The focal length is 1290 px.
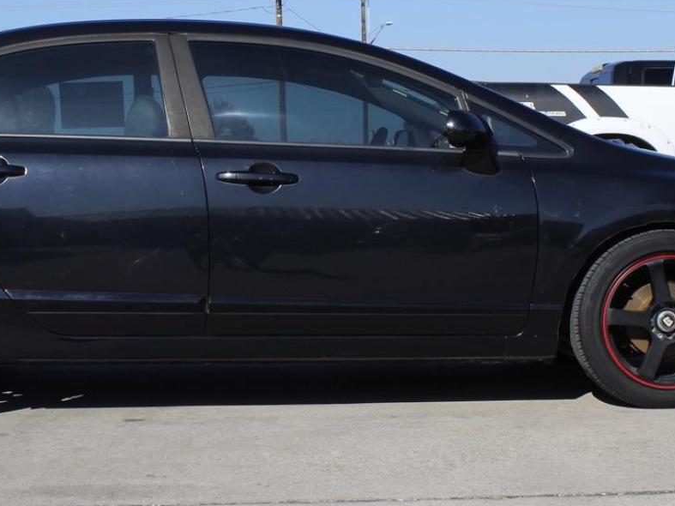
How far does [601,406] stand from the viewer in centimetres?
551

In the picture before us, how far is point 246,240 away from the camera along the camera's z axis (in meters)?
5.06

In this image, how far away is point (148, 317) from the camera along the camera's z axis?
5.08 meters

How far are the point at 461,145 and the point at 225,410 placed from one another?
4.86 ft

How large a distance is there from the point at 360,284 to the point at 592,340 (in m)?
0.97

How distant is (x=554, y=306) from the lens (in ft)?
17.3

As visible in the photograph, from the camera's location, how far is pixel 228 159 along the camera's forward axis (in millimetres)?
5089

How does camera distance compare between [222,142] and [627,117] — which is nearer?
[222,142]

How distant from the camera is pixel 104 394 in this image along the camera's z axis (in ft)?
19.0

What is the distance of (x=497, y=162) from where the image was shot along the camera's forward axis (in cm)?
527

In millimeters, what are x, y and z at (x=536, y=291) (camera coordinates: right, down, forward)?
(794, 151, 5255)

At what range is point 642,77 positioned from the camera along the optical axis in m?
16.3

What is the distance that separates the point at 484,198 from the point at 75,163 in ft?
5.35

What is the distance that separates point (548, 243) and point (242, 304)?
1249mm

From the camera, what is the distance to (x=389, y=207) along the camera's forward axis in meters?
5.13

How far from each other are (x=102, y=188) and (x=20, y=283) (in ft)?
1.62

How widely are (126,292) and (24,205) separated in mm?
523

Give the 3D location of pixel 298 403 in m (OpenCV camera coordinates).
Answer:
(-0.17, 0.65, 5.61)

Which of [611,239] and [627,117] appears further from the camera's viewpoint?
[627,117]

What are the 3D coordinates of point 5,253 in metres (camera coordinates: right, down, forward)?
(-1.29, 0.00, 4.98)
